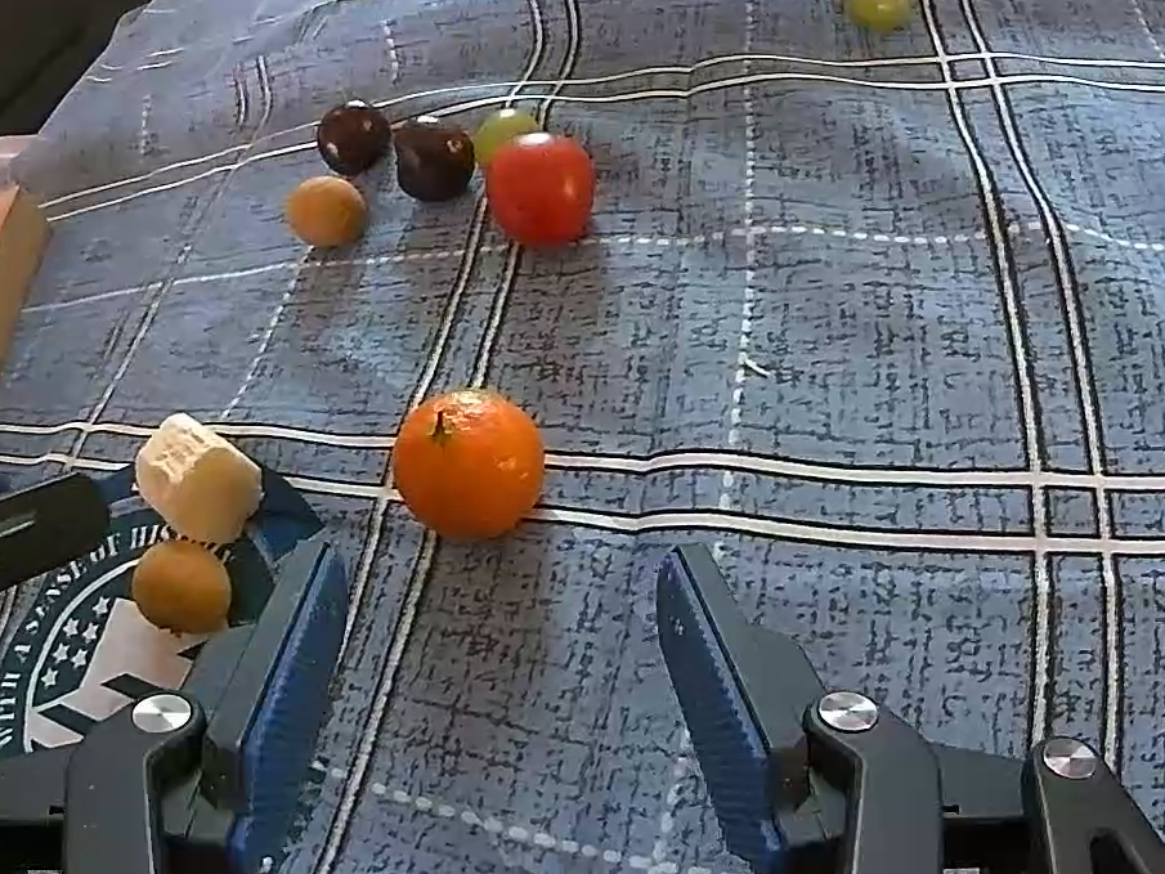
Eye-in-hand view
Operator: How far should the jaws open to grab the red tomato @ (540, 176)? A rough figure will do.
Robot: 30 mm.
Operator: Can you estimate how wide the orange @ (469, 449) actually is? A rough figure will do.
Robot: 33 mm.
Operator: Which of the two, the red tomato @ (540, 176) or the blue checked cloth @ (1048, 339), is further from the camera?
Robot: The red tomato.
